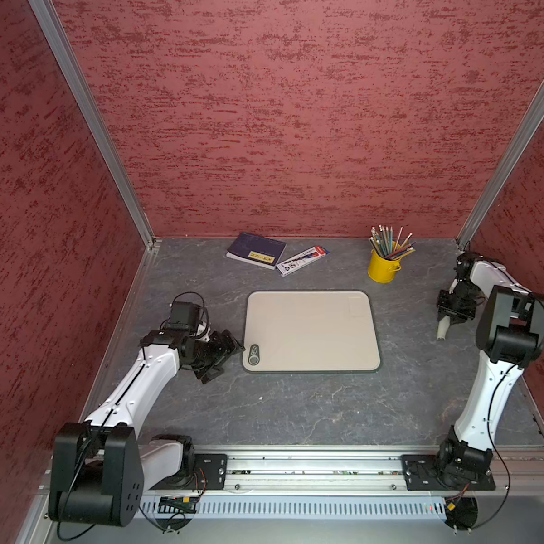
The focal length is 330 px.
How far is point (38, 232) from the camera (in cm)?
72.5
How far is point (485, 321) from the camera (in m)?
0.626
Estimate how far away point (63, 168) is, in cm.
80.2
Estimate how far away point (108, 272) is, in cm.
101.0
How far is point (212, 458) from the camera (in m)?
0.769
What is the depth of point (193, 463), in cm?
70.1
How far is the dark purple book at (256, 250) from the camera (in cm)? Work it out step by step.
Physical size ≈ 18.9 cm
Opposite edges: (232, 244), (281, 256)
Size in pixels = √((281 - 232)² + (256 - 244)²) = 50 px
Distance from the camera = focal length · physical size / size in pixels = 330 · 18.9 / 50 = 124.7 cm
